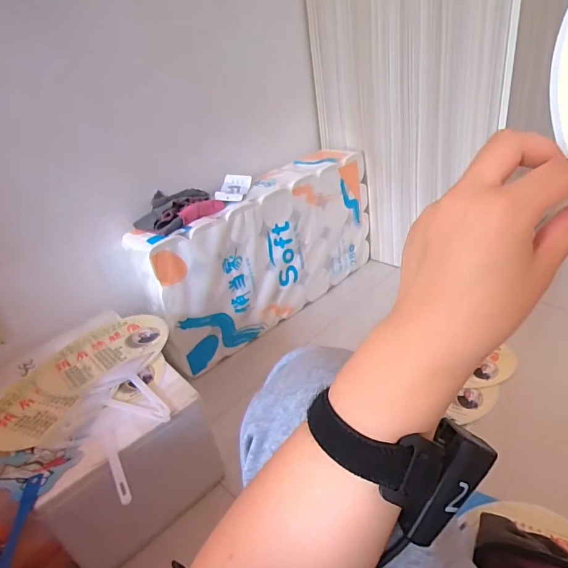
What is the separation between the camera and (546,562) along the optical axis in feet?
1.592

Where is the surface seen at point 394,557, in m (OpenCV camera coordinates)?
(0.069, 0.169, 0.257)

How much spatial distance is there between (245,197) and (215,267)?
16.6cm

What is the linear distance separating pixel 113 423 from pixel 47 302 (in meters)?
0.276

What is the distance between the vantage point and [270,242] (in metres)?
0.953

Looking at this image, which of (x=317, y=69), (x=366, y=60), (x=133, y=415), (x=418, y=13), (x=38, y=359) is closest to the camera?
(x=133, y=415)

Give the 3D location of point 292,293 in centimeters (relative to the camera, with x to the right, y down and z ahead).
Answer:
(2.1, 2.4, 104.7)

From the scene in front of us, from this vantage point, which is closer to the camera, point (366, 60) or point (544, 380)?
point (544, 380)

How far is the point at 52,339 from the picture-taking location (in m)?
0.768

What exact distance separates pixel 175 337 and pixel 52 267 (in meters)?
0.266

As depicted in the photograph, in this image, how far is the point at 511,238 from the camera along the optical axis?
18.8cm

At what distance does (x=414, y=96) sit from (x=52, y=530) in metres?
1.018

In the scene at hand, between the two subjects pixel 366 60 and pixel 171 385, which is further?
pixel 366 60

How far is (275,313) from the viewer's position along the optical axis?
1025mm

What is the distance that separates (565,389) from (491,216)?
2.817ft

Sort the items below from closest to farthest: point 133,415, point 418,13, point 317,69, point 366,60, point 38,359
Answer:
point 133,415, point 38,359, point 418,13, point 366,60, point 317,69

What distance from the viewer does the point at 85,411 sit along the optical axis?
24.25 inches

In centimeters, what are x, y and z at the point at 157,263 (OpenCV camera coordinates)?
(-23.8, -3.8, 78.2)

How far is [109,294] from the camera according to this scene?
0.856 m

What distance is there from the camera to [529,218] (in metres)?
0.186

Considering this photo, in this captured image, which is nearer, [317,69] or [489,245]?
[489,245]

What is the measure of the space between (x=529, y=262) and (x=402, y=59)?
0.879 metres

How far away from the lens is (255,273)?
95.3 cm
